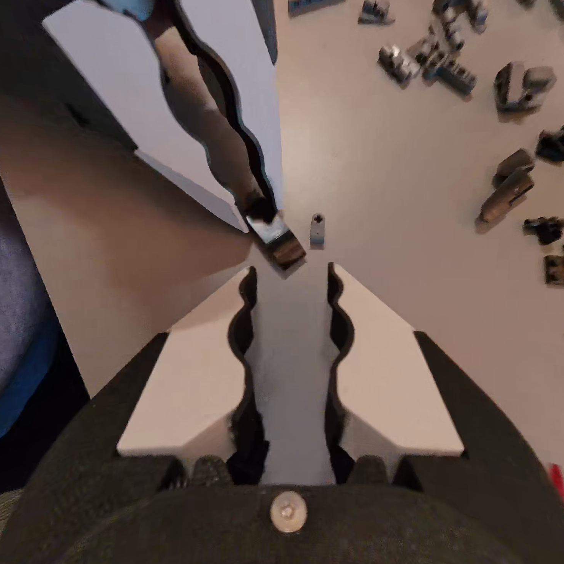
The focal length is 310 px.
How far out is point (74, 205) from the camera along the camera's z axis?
0.184 m

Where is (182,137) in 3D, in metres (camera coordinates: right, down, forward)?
(-0.040, -0.058, 0.130)

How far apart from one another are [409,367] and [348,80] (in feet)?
0.626

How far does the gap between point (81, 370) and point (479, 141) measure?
26.2 cm

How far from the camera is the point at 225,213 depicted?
6.25 inches

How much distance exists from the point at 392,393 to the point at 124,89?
13.3 cm

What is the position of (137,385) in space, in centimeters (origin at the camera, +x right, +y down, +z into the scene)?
(-3.5, 2.6, 7.5)

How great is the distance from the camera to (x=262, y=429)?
0.507 ft

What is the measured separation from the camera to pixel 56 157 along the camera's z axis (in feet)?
0.626

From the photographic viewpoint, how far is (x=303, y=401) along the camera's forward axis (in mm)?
158

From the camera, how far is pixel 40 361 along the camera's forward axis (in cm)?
23.4

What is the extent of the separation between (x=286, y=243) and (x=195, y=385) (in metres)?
0.108

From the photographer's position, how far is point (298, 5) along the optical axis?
21.0 centimetres

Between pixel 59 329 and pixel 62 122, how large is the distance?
15.7cm

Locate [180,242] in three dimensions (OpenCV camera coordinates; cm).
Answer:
(-5.7, -2.1, 17.8)

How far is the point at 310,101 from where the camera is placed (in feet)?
0.646

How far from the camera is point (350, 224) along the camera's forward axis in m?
0.179
